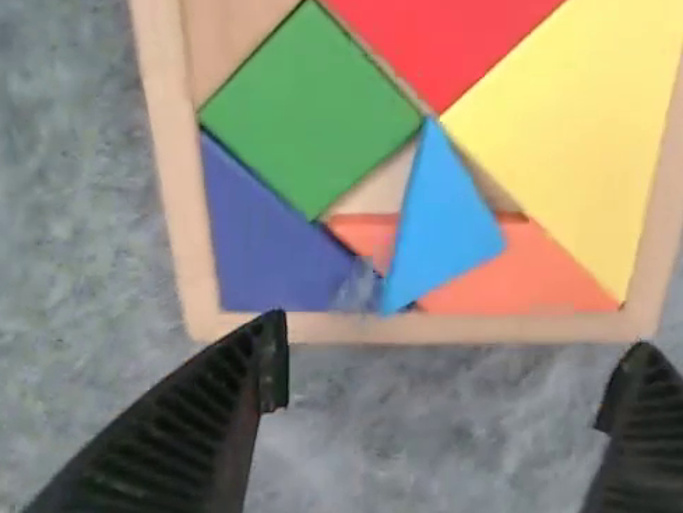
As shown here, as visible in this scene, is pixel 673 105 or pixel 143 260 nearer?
pixel 673 105

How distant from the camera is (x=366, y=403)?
0.616 ft

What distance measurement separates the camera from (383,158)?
0.14m

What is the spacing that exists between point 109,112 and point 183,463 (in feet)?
0.29

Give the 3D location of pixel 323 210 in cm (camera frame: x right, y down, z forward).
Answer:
(-0.4, -1.1, 14.6)

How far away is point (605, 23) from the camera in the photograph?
12.5 cm

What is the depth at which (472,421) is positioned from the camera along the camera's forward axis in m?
0.19

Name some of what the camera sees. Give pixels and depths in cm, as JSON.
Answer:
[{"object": "dark blue triangle", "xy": [259, 246], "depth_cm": 15.2}, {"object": "light blue triangle", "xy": [442, 225], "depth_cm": 14.7}, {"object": "big yellow triangle", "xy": [594, 109], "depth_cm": 13.4}, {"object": "square wooden tray", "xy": [175, 178], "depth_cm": 14.3}, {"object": "green square", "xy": [307, 109], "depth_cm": 13.4}]

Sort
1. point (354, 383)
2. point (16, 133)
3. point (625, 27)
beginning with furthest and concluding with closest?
point (354, 383) > point (16, 133) > point (625, 27)

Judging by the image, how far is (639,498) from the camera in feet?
0.28

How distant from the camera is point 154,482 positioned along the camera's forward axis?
85mm

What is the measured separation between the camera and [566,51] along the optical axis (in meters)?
0.13

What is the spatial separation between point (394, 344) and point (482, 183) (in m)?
0.06

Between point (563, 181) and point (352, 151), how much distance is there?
0.158 ft

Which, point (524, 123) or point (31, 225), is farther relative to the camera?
point (31, 225)

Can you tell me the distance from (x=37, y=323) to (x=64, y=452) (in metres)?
0.05

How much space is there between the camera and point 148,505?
82mm

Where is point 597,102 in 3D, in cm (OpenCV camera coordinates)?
(5.4, -3.3, 13.3)
